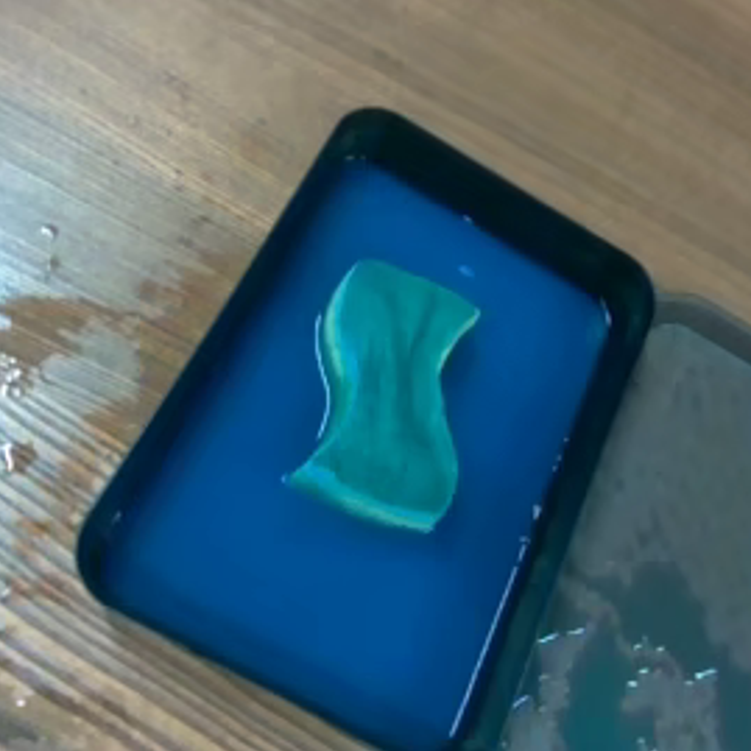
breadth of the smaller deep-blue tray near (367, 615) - 191 millimeters
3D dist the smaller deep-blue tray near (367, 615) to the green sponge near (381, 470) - 65 millimeters
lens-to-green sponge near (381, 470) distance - 394 millimeters
